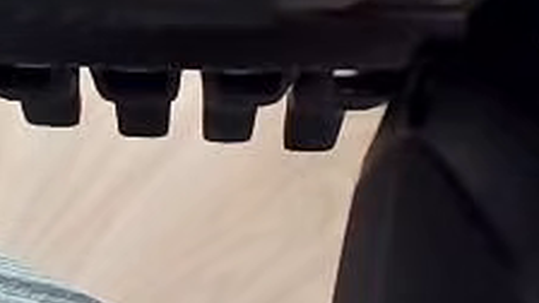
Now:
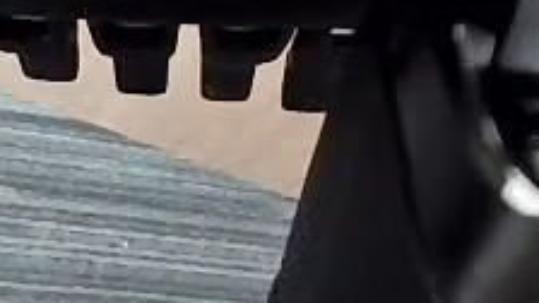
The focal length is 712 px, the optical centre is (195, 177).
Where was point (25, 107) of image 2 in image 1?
out of view
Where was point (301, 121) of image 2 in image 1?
[295, 286]
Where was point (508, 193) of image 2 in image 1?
moved
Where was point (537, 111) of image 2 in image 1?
moved
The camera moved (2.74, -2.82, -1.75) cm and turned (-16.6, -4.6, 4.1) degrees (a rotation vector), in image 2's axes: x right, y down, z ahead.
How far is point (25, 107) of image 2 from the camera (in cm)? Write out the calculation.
Match in image 1: out of view, so can't triangulate
Estimated depth ≈ 59.1 cm
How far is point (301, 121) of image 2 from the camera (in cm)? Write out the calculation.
Match in image 1: (295, 286)
Lens distortion: small
Without the rotation = (295, 286) rotated by (16.6, 4.6, -4.1) degrees = (355, 69)
Shift in x = 355 − 301 = 54 px
Pixels from centre = 355 − 195 = 160 px
Depth = (focal length × move right − pixels from centre × move ahead) / shift = (712 × 2.74 − 160 × (-1.75)) / 54 = (1950.88 − (-280)) / 54 = 2230.88 / 54 = 41.3 cm
